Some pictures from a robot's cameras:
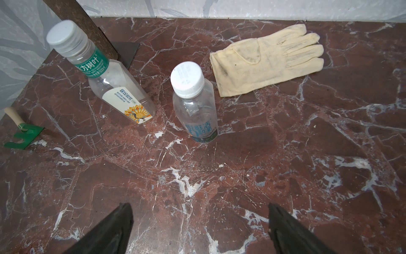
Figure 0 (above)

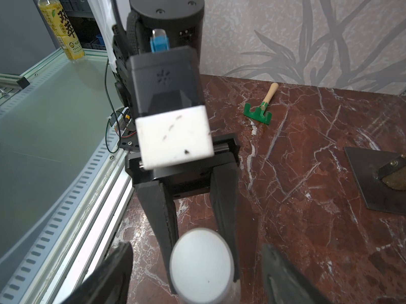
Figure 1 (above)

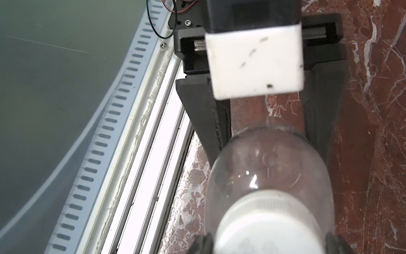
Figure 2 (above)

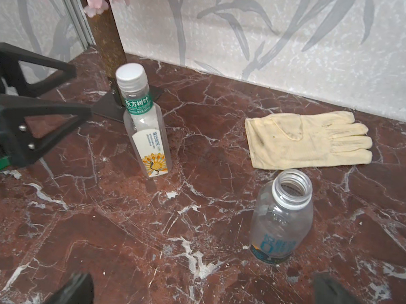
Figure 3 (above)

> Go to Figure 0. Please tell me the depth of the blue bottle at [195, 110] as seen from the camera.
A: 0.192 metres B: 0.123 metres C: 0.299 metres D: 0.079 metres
A: 0.192 metres
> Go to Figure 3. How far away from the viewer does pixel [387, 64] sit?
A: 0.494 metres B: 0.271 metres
A: 0.494 metres
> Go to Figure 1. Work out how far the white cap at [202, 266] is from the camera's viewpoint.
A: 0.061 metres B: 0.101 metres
B: 0.101 metres
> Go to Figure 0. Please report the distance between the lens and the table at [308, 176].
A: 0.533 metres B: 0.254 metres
B: 0.254 metres
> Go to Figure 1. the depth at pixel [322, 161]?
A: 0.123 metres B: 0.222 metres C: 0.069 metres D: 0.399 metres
D: 0.399 metres
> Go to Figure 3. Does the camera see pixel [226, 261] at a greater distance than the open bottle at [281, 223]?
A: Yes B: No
A: Yes
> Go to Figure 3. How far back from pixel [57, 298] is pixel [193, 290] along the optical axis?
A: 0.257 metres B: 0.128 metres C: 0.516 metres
A: 0.257 metres
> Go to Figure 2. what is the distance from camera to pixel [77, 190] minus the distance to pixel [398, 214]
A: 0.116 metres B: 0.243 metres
A: 0.116 metres
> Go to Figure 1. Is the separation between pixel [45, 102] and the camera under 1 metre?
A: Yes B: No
A: Yes
